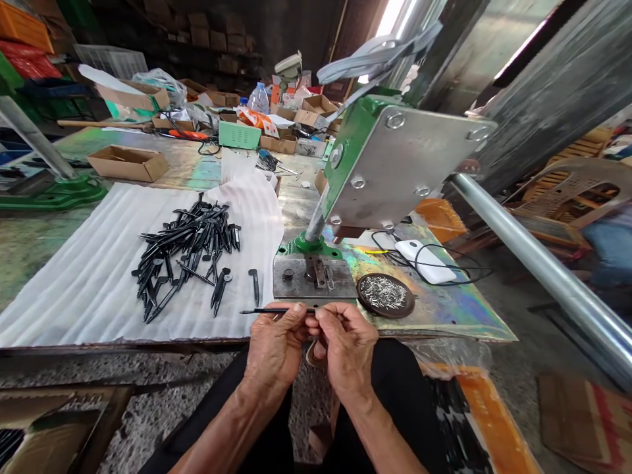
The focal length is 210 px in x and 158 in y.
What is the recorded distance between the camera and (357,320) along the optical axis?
0.803 feet

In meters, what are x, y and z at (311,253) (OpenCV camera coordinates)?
(-0.012, 0.048, 0.445)

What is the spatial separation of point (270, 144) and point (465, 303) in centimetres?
96.0

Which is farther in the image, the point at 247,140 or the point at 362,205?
the point at 247,140

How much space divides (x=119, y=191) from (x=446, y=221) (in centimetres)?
162.0

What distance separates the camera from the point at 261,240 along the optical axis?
1.555 ft

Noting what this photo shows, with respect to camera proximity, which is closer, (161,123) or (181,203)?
(181,203)

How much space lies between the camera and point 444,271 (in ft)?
1.69

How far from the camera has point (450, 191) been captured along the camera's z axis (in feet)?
5.10

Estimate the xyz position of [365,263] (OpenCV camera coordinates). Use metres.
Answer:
(0.114, 0.084, 0.512)

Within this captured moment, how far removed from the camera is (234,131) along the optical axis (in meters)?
0.77

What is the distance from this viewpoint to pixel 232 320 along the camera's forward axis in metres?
0.33

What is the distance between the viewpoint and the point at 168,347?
0.41 meters

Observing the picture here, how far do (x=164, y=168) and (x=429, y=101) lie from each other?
2.431 ft

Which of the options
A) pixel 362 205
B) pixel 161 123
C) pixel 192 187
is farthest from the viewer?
pixel 161 123

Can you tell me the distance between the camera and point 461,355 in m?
0.71

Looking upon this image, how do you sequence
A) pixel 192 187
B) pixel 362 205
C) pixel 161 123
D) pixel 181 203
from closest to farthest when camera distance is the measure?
pixel 362 205 → pixel 181 203 → pixel 192 187 → pixel 161 123

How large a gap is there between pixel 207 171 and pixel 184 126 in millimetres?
398

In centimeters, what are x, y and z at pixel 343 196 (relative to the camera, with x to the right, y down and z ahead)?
(2.3, -4.7, 18.5)

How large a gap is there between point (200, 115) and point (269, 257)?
95.7 cm

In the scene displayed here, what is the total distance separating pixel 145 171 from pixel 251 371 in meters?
0.66

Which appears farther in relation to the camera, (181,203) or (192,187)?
(192,187)

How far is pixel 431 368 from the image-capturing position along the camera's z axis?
636 millimetres
